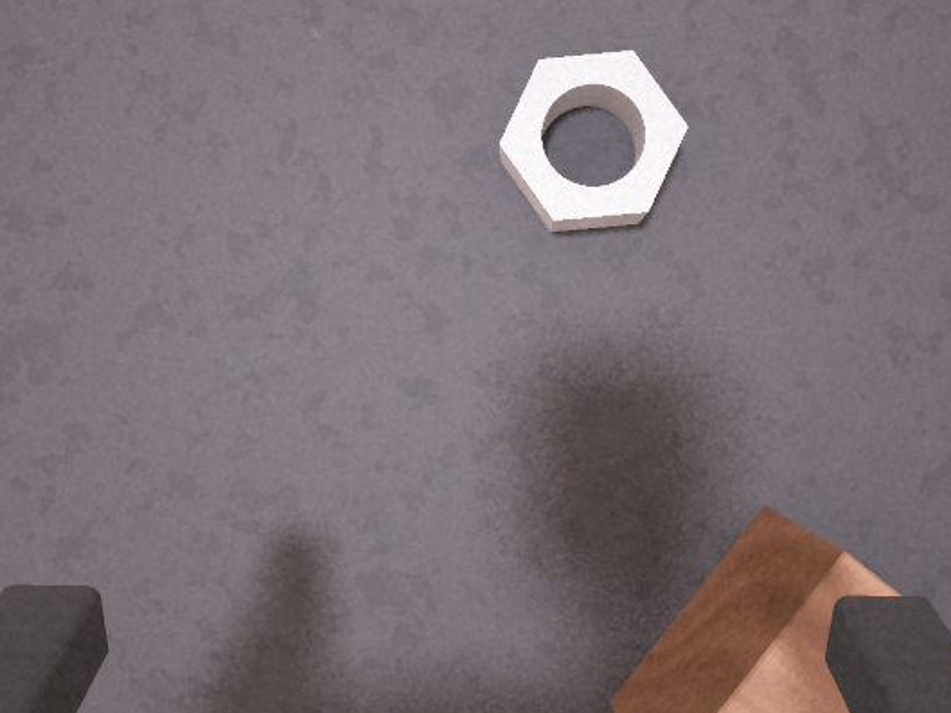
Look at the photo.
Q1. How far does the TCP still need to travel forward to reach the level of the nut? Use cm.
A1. Roughly 11.0 cm

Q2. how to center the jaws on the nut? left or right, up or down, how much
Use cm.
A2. 2.8 cm right / 4.3 cm up

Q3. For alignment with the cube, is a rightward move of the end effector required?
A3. Yep

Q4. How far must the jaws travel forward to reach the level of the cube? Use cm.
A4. Roughly 3.4 cm

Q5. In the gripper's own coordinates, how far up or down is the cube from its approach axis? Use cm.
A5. 3.3 cm down

